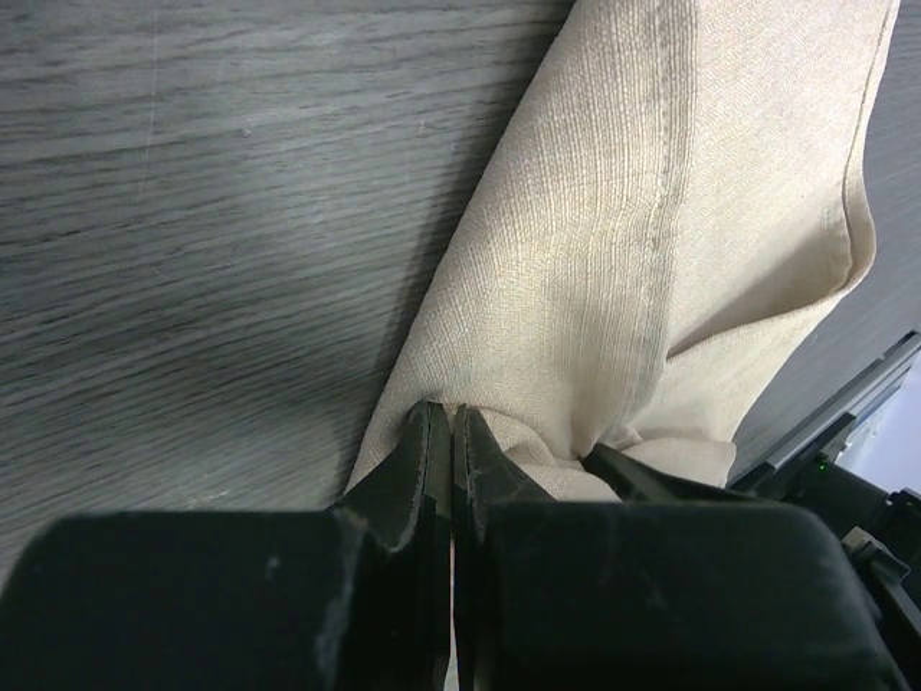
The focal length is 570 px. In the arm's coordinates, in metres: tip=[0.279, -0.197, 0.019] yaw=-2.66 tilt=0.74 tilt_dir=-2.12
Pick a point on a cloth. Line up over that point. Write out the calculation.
Cloth: at (667, 223)
Where the gripper would land: (429, 402)
Error right in the picture ≈ 0.079 m
Error up in the picture ≈ 0.039 m
Picture right, in the arm's axes = (cos(yaw), sin(yaw)) = (cos(-2.66), sin(-2.66)) = (-0.886, -0.463)
Picture up, in the arm's axes = (-sin(yaw), cos(yaw)) = (0.463, -0.886)
Move = error right × picture right + error up × picture up = 0.079 × (-0.886, -0.463) + 0.039 × (0.463, -0.886) = (-0.052, -0.071) m
Goal = tip + move = (0.279, -0.197) + (-0.052, -0.071) = (0.227, -0.268) m
Distance to move = √((-0.052)² + (-0.071)²) = 0.088 m
Lined up already (within 0.02 m)? 0.088 ≥ 0.02, so no
